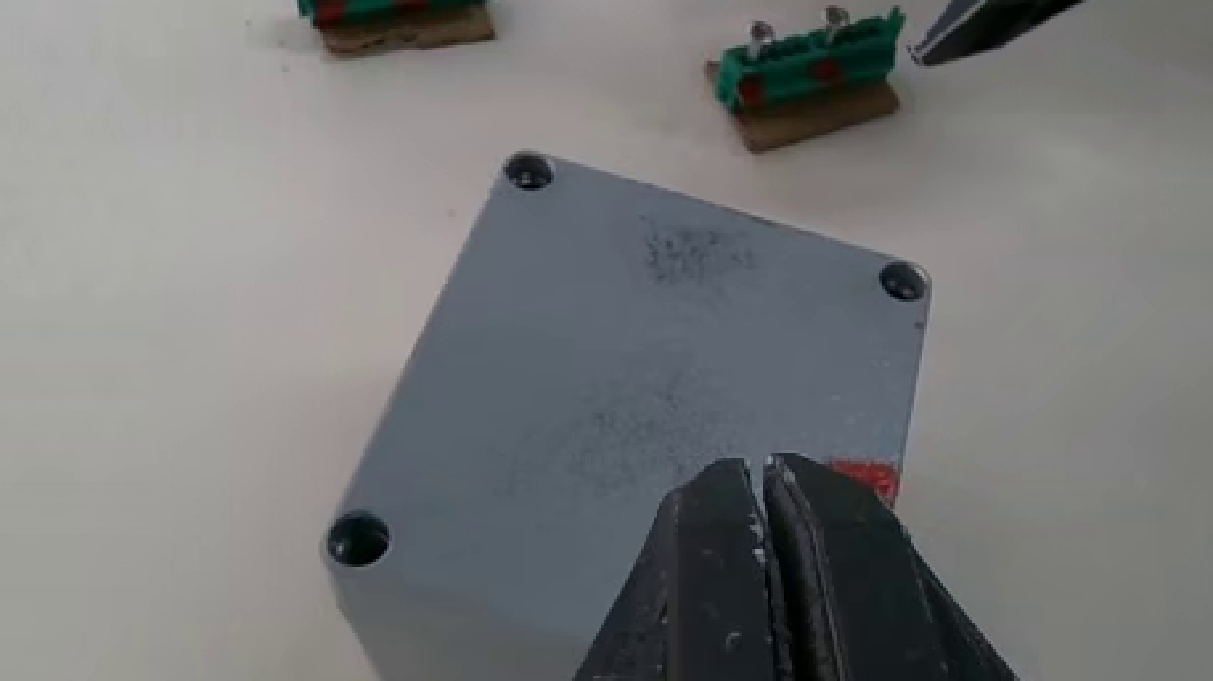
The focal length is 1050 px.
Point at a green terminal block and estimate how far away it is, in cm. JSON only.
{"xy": [766, 72], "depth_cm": 23.4}
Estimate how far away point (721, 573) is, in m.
0.07
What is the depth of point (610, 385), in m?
0.14
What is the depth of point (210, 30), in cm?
23.8
